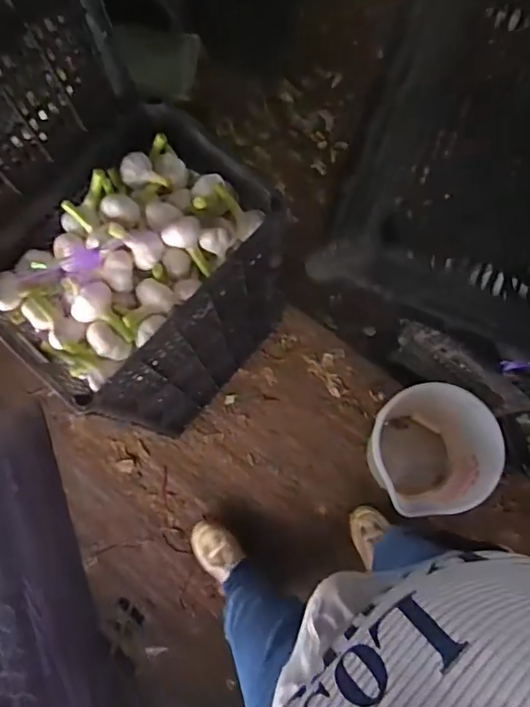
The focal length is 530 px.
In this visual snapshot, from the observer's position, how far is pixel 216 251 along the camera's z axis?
83.7 centimetres

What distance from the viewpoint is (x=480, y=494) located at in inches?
45.77

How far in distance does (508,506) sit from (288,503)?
0.53m

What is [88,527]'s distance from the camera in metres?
1.31

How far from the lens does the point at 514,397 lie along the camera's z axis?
110.2 centimetres

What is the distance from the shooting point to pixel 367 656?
0.25m

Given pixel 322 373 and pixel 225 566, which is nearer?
pixel 225 566

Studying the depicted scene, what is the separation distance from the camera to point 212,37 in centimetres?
173.6

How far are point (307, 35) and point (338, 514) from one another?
1.55 metres

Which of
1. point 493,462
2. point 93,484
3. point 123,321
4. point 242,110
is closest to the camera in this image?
point 123,321

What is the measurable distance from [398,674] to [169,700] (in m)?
1.23

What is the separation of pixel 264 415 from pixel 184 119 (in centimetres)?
80.7

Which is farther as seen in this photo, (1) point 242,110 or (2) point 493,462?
(1) point 242,110

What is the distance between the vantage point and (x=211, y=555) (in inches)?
48.36

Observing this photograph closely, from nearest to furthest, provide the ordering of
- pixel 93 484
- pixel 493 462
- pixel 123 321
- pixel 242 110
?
pixel 123 321 < pixel 493 462 < pixel 93 484 < pixel 242 110

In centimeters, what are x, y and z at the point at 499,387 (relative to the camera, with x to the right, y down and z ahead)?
(49.0, 7.1, 111.0)

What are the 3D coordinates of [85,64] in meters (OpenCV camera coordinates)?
(-0.258, -0.416, 0.765)

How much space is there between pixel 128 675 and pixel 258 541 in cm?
42.8

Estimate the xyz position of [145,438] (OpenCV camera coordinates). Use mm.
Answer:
(-316, 223, 1403)

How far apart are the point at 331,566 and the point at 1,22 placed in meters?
1.22

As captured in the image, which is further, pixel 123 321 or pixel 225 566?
pixel 225 566

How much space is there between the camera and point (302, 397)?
1.43 meters

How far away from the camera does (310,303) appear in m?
1.68
